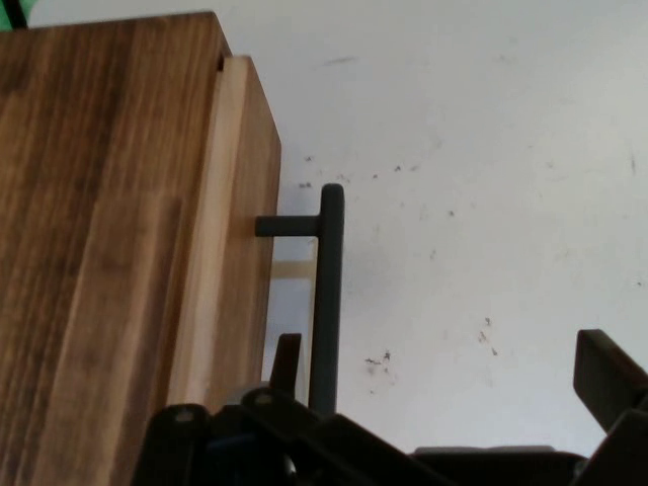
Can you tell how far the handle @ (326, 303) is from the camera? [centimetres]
35.0 centimeters

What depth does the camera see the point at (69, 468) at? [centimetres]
26.8 centimeters

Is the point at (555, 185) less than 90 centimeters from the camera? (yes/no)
Yes

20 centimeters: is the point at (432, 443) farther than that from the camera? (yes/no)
Yes

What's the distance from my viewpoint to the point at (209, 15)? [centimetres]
38.3 centimeters

